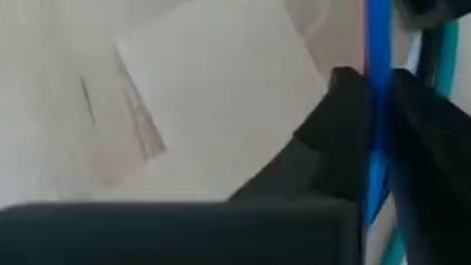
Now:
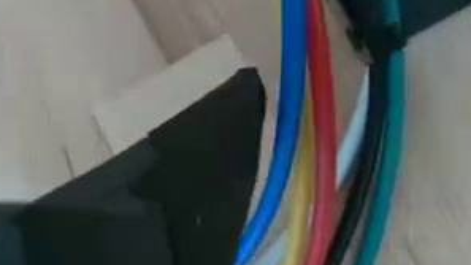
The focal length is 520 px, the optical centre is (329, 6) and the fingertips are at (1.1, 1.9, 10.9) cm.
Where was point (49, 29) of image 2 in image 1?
out of view
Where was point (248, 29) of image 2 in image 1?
out of view
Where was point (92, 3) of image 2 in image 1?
out of view
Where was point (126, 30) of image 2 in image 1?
out of view
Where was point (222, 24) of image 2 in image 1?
out of view
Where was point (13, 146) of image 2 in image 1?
[24, 77]
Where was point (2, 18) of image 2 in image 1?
out of view
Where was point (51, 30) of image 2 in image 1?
out of view
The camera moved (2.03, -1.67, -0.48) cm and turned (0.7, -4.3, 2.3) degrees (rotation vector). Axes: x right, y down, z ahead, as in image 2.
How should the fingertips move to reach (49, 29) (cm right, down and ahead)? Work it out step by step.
Match in image 1: out of view, so can't triangulate
Estimated depth ≈ 14.7 cm
Right of the camera = (x - centre x) × depth / focal length = (49 - 329) × 14.7 / 520 = -7.9 cm
Down from the camera = (y - centre y) × depth / focal length = (29 - 6) × 14.7 / 520 = 0.7 cm
Offset = (right, down, depth) - fingertips = (-7.9, 0.7, 14.7) - (1.1, 1.9, 10.9) = (-9.0, -1.2, 3.8) cm
Between the fingers? no
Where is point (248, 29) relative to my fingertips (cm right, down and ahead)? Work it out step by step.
Match in image 1: out of view, so can't triangulate
Estimated depth ≈ 14.4 cm
Right of the camera = (x - centre x) × depth / focal length = (248 - 329) × 14.4 / 520 = -2.2 cm
Down from the camera = (y - centre y) × depth / focal length = (29 - 6) × 14.4 / 520 = 0.6 cm
Offset = (right, down, depth) - fingertips = (-2.2, 0.6, 14.4) - (1.1, 1.9, 10.9) = (-3.3, -1.3, 3.5) cm
Between the fingers? no
